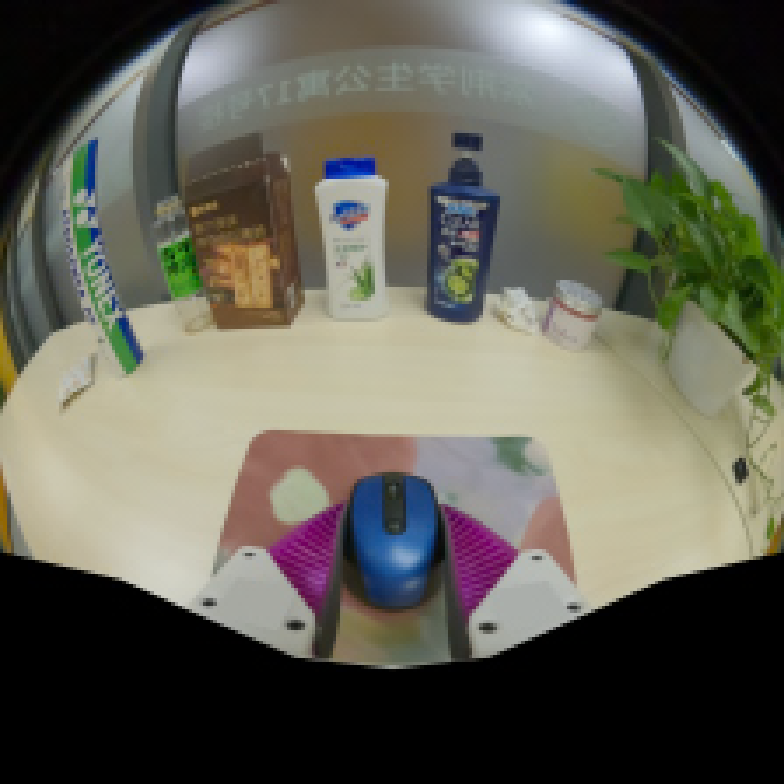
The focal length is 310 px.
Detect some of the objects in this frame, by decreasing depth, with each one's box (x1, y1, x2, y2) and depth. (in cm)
- small white packet: [497, 287, 542, 336]; 36.5 cm
- white pink can: [542, 280, 602, 350]; 31.8 cm
- clear plastic bottle: [154, 196, 214, 332]; 29.8 cm
- dark blue shampoo bottle: [427, 133, 500, 322]; 28.1 cm
- white body wash bottle: [315, 158, 388, 318]; 27.2 cm
- brown cardboard box: [186, 133, 304, 329]; 24.9 cm
- floral mouse pad: [217, 430, 578, 665]; 22.2 cm

